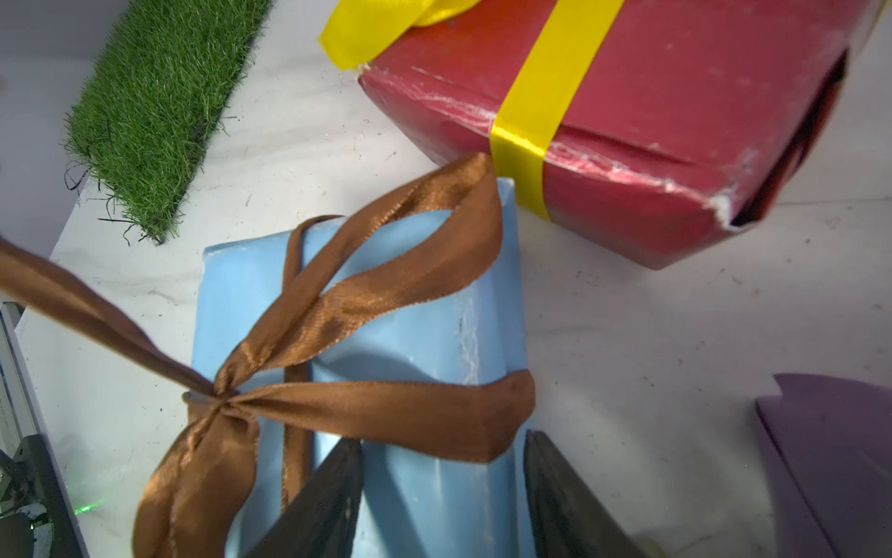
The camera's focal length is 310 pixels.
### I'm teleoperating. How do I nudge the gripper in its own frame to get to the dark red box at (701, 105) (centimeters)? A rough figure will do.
Right: 6cm, up: 9cm, forward: 2cm

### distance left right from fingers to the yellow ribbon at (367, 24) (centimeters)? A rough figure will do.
Left: 3cm

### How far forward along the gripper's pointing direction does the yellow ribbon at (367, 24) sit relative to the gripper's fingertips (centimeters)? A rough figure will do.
About 7cm

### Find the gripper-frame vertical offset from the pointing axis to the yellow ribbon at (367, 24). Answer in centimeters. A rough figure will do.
Up: 11cm

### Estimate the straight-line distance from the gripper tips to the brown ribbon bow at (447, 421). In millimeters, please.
About 18mm

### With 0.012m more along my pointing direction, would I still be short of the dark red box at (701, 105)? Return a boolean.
True

